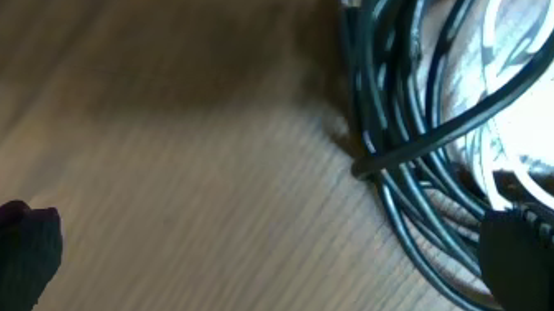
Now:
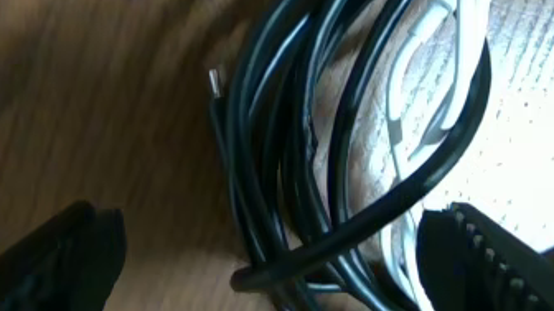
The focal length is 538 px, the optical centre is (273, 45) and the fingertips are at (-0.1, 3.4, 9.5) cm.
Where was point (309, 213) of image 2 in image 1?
[409, 113]
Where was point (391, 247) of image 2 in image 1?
[472, 146]
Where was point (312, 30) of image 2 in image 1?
out of view
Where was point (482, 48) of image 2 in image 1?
out of view
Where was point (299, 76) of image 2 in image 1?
out of view
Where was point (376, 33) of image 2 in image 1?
out of view
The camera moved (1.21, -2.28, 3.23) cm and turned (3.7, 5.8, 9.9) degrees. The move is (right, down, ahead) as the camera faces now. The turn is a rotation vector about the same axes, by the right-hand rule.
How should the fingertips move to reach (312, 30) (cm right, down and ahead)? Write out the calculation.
Same point in image 1: out of view, so can't triangulate
Depth ≈ 12.0 cm
Right of the camera = (x - centre x) * depth / focal length = (312 - 273) * 12.0 / 538 = 0.9 cm
Down from the camera = (y - centre y) * depth / focal length = (30 - 45) * 12.0 / 538 = -0.3 cm
Offset = (right, down, depth) - fingertips = (0.9, -0.3, 12.0) - (-0.1, 3.4, 9.5) = (1.0, -3.7, 2.5) cm
Is that point where the fingertips would close? no
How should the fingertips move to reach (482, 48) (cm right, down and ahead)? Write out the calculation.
Same point in image 1: out of view, so can't triangulate
Depth ≈ 9.9 cm
Right of the camera = (x - centre x) * depth / focal length = (482 - 273) * 9.9 / 538 = 3.8 cm
Down from the camera = (y - centre y) * depth / focal length = (48 - 45) * 9.9 / 538 = 0.1 cm
Offset = (right, down, depth) - fingertips = (3.8, 0.1, 9.9) - (-0.1, 3.4, 9.5) = (3.9, -3.3, 0.4) cm
Is that point where the fingertips would close? no
